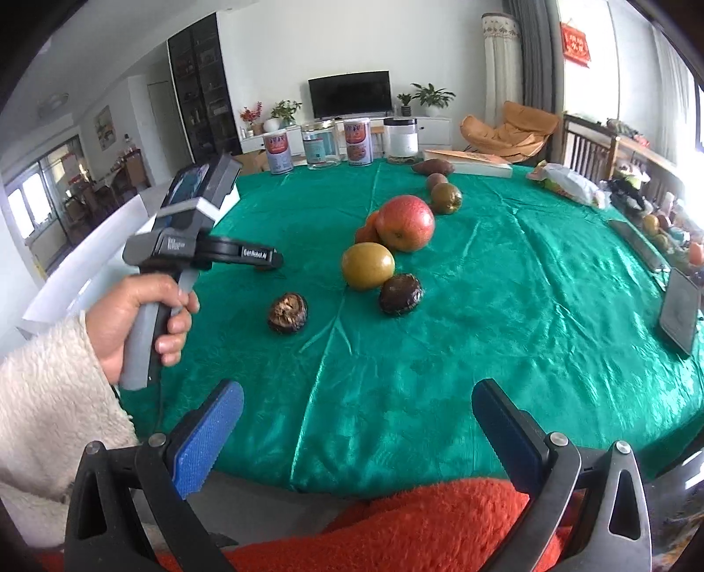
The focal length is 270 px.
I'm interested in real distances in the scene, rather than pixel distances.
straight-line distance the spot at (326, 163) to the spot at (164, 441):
67.8 cm
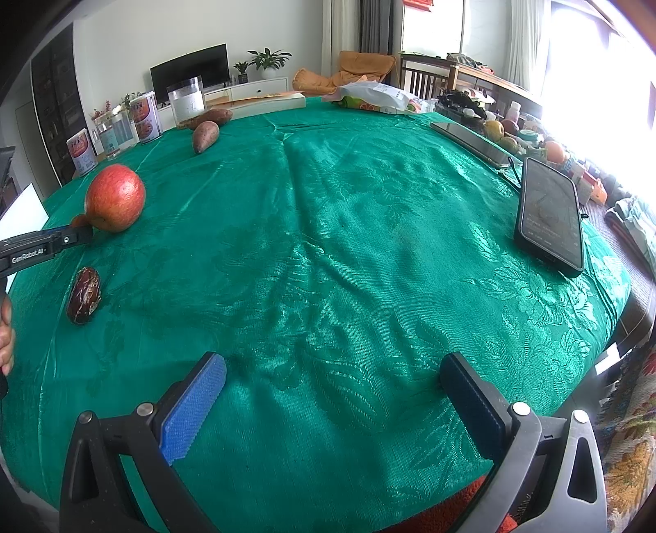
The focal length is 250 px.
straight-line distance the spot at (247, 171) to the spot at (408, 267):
18.6 cm
